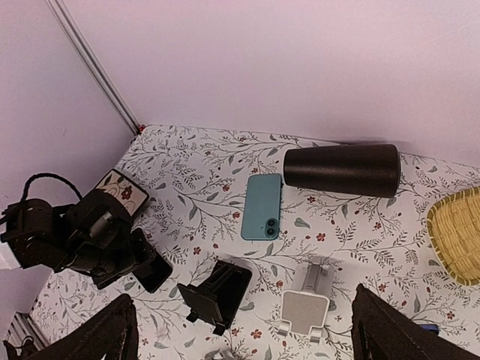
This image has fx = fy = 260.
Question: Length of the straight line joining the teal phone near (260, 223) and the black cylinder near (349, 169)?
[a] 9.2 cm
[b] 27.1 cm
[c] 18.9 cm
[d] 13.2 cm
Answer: [c]

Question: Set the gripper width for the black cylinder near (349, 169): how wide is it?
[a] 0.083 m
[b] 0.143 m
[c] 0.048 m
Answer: [a]

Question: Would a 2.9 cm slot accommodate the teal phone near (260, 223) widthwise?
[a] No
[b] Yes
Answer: [a]

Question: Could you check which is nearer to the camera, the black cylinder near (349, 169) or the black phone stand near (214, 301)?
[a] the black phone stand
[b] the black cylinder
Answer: [a]

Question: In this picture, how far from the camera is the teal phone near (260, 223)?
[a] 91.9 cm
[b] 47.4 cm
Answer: [b]

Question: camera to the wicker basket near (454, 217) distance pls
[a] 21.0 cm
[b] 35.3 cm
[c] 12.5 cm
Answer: [b]

